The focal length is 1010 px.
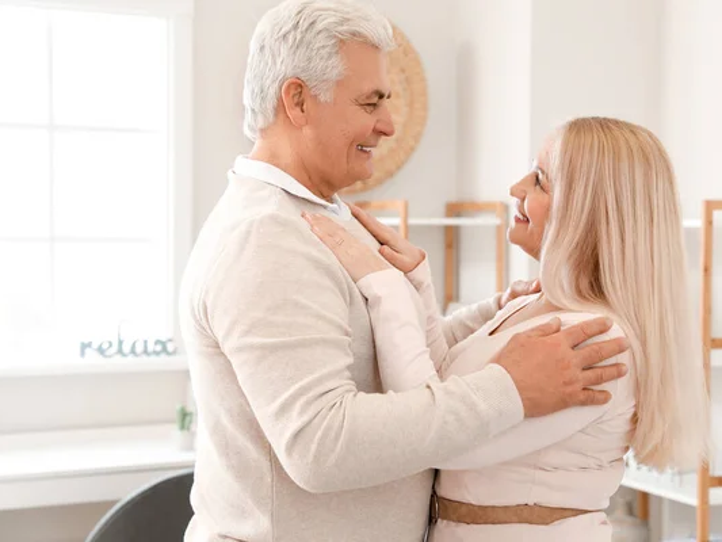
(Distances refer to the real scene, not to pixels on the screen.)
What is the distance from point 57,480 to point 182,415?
480 mm

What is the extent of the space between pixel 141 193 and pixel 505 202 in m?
1.39

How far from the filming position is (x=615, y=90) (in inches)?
146

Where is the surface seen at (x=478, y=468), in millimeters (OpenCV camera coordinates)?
(181, 302, 1548)

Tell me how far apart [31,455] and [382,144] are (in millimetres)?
1726

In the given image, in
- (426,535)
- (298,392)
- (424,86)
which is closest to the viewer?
(298,392)

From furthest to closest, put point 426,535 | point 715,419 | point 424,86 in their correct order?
point 424,86 → point 715,419 → point 426,535

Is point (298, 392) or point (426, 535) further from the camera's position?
point (426, 535)

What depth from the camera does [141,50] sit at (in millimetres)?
3839

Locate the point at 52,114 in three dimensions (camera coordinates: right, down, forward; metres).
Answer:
(-1.14, -0.58, 3.74)

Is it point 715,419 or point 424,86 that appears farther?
point 424,86

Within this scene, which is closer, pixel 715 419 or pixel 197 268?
pixel 197 268

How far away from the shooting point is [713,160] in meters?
3.46

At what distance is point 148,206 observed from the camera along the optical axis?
3889 millimetres

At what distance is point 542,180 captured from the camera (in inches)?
64.5

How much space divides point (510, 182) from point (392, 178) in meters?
0.55

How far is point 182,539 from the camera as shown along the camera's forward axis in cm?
274

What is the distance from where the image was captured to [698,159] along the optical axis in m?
3.53

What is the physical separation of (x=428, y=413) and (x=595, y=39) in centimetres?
267

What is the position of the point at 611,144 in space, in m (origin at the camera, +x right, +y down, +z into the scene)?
(0.38, -0.19, 1.55)

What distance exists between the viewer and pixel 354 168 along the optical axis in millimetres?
1626

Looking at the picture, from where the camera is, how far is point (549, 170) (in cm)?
161

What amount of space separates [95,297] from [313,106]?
2.50 meters
